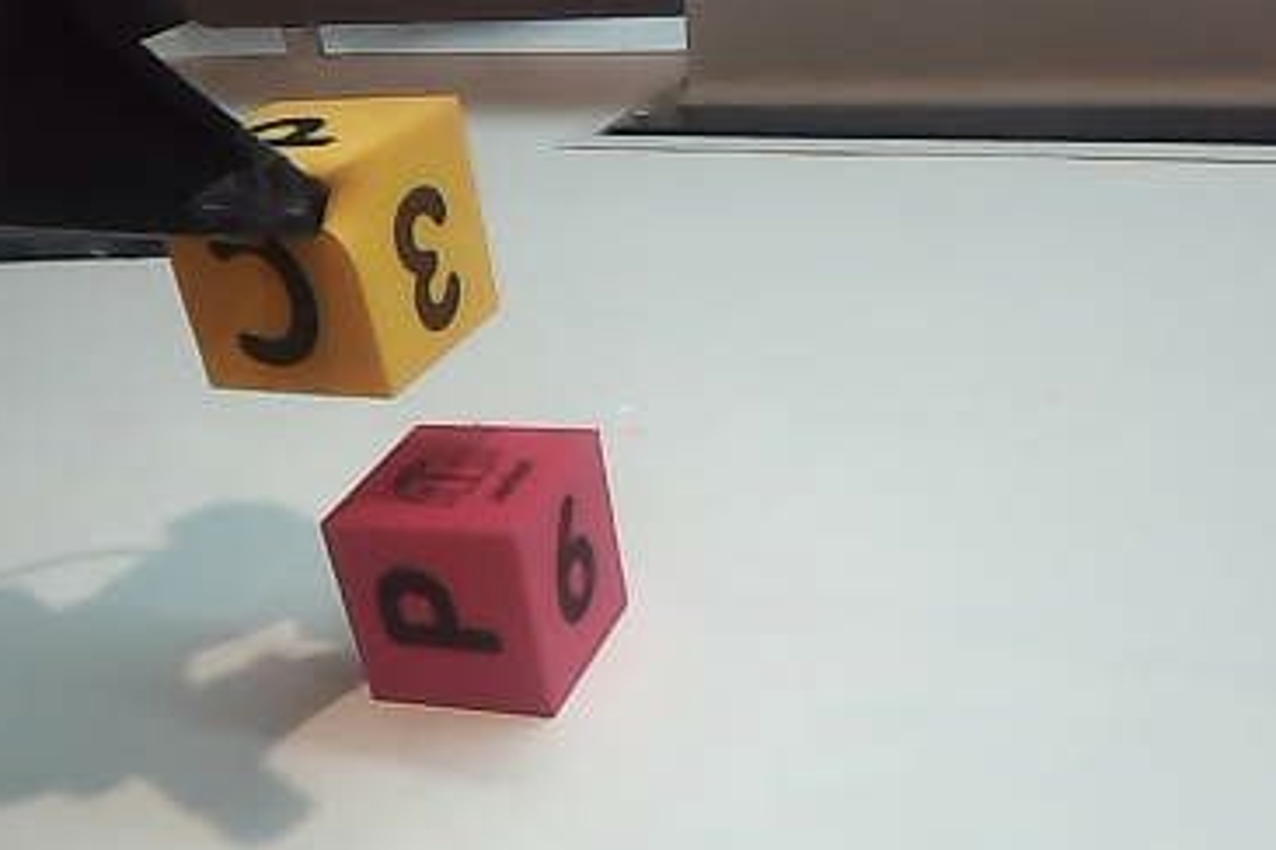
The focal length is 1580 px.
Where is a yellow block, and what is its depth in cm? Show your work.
Location: (350, 311)
Endpoints: (172, 247), (486, 247)
Span in pixels = 486 - 172 = 314 px
Real span: about 7.0 cm
Distance from the camera = focal length * real span / span in pixels = 1580 * 7.0 / 314 = 35.2 cm
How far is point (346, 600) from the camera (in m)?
0.377
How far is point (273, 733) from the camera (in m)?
0.383
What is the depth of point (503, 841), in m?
0.336
